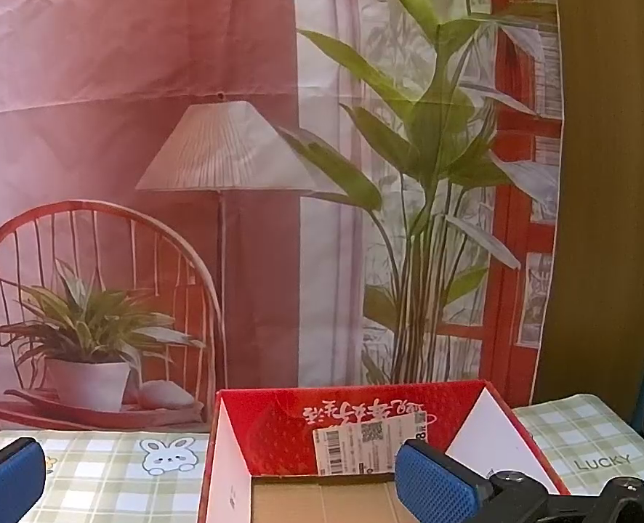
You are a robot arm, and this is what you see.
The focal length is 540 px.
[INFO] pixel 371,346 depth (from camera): 30.8 inches
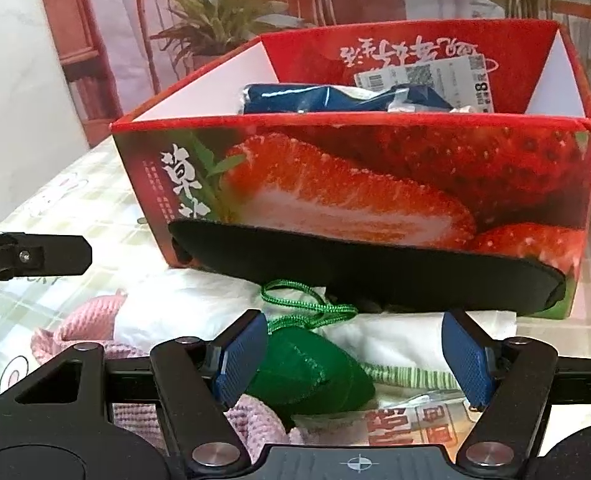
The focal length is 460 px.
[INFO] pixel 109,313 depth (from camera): 11.0 inches
